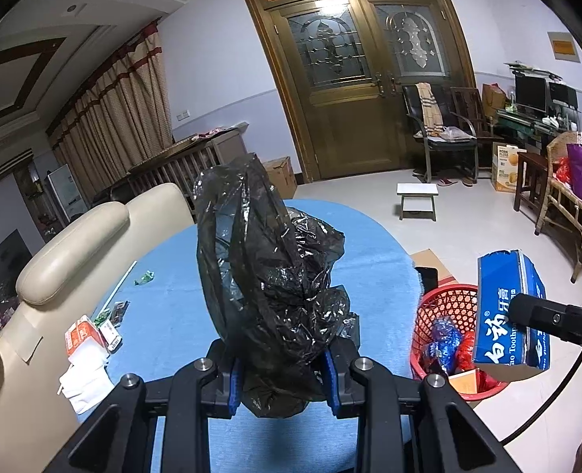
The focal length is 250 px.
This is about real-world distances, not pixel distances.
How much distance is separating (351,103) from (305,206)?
2054 mm

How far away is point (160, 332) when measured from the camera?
423 mm

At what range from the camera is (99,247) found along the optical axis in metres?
0.634

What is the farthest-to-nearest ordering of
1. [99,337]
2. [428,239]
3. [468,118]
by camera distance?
[468,118]
[428,239]
[99,337]

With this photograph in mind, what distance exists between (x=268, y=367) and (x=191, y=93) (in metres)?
3.013

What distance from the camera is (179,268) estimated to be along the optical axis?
63.0 centimetres

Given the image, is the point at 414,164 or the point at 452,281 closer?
the point at 452,281

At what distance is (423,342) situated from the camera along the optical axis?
1.383 ft

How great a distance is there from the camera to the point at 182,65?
210.6 cm

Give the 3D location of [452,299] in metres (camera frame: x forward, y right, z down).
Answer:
(0.396, 0.322, 0.117)

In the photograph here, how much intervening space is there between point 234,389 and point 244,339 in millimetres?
18

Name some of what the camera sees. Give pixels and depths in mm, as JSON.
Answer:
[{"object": "red-and-white carton", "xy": [80, 334], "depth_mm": 355}, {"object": "basket", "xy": [447, 301], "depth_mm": 399}, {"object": "blue round table", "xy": [168, 301], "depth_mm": 509}, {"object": "crumpled black plastic bag", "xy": [268, 269], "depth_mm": 80}]

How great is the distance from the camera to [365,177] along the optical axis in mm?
2496

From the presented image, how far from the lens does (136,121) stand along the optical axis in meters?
2.427

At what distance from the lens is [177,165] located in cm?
210.3

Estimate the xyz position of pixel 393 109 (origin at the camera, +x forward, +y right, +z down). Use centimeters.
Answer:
(215.9, 108.0, -133.8)

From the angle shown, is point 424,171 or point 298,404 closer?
point 298,404

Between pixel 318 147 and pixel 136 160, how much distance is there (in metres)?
2.384
